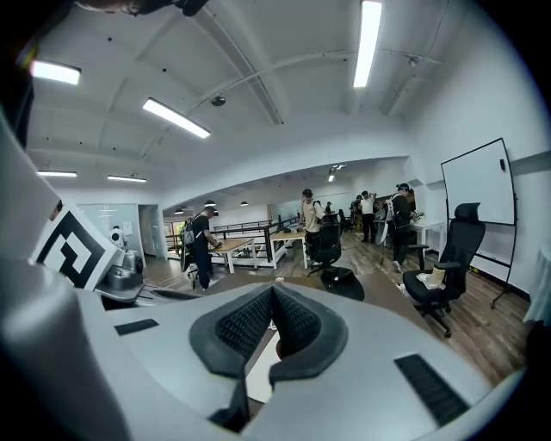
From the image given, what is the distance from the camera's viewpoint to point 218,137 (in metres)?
2.99

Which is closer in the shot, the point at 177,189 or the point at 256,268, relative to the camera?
the point at 256,268

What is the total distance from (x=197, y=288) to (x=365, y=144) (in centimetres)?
451.9

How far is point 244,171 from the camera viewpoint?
2982mm

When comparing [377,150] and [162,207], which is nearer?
[377,150]

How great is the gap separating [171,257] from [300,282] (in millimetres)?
5633

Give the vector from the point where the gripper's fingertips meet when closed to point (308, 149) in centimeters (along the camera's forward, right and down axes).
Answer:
(240.9, 73.6, -149.6)

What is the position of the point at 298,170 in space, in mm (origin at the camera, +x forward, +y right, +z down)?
(2616, 507, -1000)

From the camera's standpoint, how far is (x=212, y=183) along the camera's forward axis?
3.30m

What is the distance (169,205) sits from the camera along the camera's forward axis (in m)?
3.98

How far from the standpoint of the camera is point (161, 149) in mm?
2708

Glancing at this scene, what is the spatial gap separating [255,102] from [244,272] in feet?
11.96

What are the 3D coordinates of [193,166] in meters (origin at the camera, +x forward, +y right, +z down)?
(3.501, -2.514, -1.581)

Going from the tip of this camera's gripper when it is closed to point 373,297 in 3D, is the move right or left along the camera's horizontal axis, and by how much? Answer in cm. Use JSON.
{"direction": "right", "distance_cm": 49.5}

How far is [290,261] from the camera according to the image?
314.6 centimetres

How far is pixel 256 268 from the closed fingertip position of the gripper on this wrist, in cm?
310.4

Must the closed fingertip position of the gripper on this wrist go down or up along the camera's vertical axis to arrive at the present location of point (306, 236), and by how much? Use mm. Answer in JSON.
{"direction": "down", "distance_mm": 351}

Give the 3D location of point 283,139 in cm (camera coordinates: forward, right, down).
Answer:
(266.2, 21.3, -174.7)

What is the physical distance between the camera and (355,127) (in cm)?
216.7

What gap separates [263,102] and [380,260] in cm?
389.3

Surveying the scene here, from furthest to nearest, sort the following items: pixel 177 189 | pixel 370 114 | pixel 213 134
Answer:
pixel 177 189 > pixel 213 134 > pixel 370 114

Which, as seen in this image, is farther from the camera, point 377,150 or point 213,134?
point 213,134

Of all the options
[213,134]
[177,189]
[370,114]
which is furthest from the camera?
[177,189]

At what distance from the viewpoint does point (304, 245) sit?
257.6 centimetres

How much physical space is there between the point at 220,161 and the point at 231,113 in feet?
4.20

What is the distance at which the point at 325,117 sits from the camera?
2339 millimetres

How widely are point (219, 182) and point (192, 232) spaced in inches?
70.58
